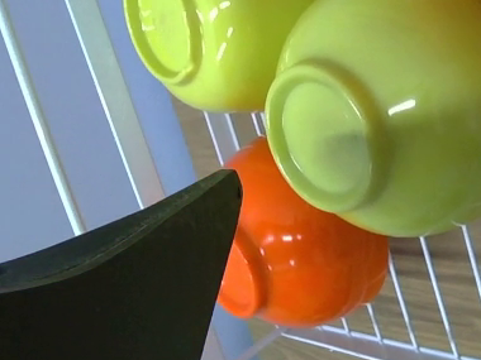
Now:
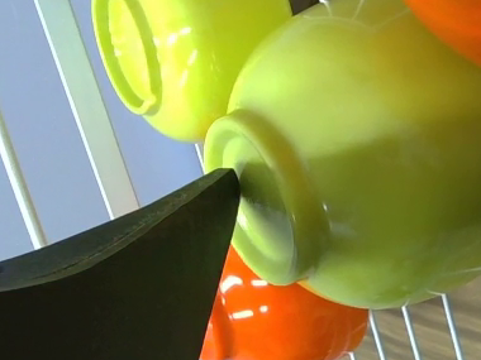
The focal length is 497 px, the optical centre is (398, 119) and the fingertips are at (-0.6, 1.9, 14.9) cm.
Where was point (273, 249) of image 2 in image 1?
[336, 182]
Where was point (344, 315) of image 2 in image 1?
[363, 266]
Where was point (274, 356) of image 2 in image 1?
[300, 307]
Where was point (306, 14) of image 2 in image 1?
out of view
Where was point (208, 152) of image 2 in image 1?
[268, 105]
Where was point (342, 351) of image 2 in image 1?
[358, 303]
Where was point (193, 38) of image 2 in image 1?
[232, 11]
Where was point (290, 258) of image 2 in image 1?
[356, 187]
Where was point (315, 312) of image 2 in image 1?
[339, 263]
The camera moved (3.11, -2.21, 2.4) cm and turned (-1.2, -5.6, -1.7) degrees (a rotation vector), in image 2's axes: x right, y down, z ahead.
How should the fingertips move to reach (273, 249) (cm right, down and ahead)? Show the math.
Match in image 1: (336, 182)
Lens distortion: small
With the camera's turn undone = (336, 182) rotated by (1.2, 5.6, 1.7) degrees = (383, 170)
Disparity in x = 383 - 273 = 110 px
Pixels from centre = 383 - 398 = -15 px
Depth = (focal length * move right - pixels from centre * move ahead) / disparity = (497 * 3.11 - (-15) * 2.4) / 110 = (1545.67 - (-36)) / 110 = 1581.67 / 110 = 14.4 cm
Right of the camera = (x - centre x) * depth / focal length = (273 - 398) * 14.4 / 497 = -3.6 cm
Down from the camera = (y - centre y) * depth / focal length = (249 - 119) * 14.4 / 497 = 3.8 cm
Offset = (right, down, depth) - fingertips = (-3.6, 3.8, 14.4) - (-0.6, 1.9, 14.9) = (-3.0, 1.9, -0.5) cm
Between the fingers? maybe
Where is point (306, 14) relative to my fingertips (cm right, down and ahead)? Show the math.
Match in image 1: out of view, so can't triangulate
Estimated depth ≈ 15.7 cm
Right of the camera = (x - centre x) * depth / focal length = (306 - 398) * 15.7 / 497 = -2.9 cm
Down from the camera = (y - centre y) * depth / focal length = (14 - 119) * 15.7 / 497 = -3.3 cm
Offset = (right, down, depth) - fingertips = (-2.9, -3.3, 15.7) - (-0.6, 1.9, 14.9) = (-2.3, -5.2, 0.8) cm
Between the fingers? no
